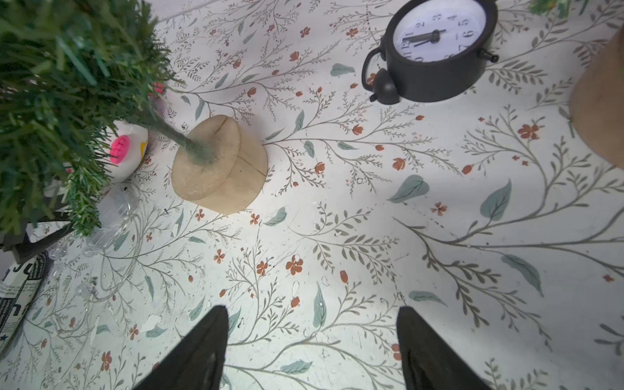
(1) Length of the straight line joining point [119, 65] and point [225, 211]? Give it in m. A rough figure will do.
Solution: ~0.15m
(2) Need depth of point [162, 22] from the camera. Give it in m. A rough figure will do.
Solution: ~0.54m
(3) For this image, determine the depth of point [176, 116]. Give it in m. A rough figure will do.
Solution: ~0.39m
